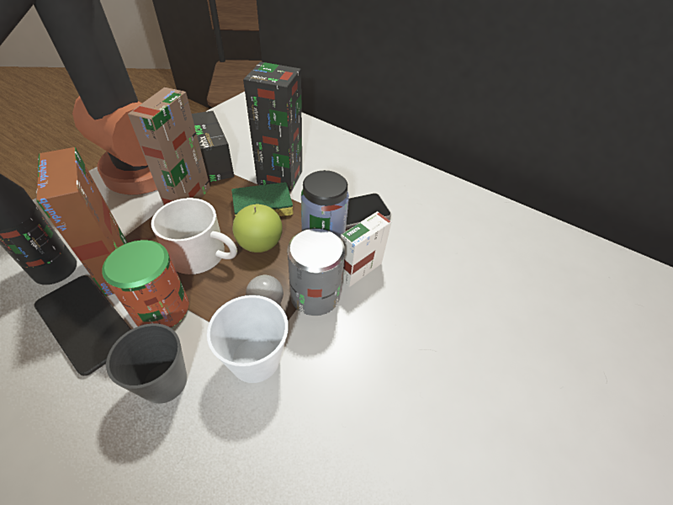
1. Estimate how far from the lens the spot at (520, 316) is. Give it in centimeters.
55.6
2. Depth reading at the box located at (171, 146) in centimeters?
56.3
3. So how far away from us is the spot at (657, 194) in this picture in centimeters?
64.9
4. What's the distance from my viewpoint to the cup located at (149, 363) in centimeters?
45.8
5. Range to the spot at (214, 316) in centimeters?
43.3
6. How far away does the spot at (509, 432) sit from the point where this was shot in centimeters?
44.6
